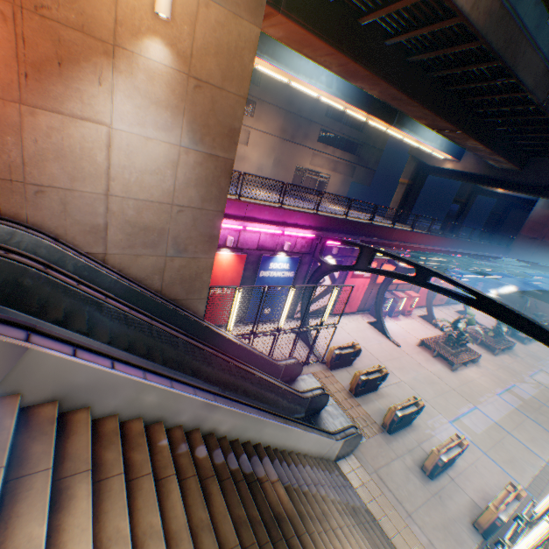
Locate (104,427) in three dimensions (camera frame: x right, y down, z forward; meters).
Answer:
(-2.48, 2.24, 4.07)

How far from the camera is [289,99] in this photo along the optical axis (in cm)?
3290

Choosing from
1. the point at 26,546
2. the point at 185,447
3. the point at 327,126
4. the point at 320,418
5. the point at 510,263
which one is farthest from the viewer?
the point at 327,126

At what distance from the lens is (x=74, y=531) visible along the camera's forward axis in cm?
279

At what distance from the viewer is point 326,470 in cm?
879

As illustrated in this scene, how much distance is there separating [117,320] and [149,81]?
5.19 m

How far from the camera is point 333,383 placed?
14092 mm

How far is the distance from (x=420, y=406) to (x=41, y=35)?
16.7 metres

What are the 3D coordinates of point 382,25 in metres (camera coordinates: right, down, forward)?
(4.52, -10.43, 11.87)

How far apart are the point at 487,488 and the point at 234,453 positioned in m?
11.4

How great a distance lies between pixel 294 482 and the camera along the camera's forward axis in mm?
6731

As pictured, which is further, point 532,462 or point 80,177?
point 532,462

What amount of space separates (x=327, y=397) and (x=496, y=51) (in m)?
15.5

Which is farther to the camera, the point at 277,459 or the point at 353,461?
the point at 353,461

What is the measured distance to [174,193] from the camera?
7474 millimetres

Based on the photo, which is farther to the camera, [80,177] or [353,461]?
[353,461]

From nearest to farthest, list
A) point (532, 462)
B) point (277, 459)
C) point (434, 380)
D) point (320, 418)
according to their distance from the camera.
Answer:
1. point (277, 459)
2. point (320, 418)
3. point (532, 462)
4. point (434, 380)

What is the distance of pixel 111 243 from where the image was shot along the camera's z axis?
7264 millimetres

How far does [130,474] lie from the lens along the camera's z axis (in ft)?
12.5

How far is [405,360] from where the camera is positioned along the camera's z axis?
18.0m

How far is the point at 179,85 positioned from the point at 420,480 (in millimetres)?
14889

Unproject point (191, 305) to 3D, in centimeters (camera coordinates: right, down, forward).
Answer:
(-278, 103, 932)

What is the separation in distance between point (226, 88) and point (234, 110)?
499 mm
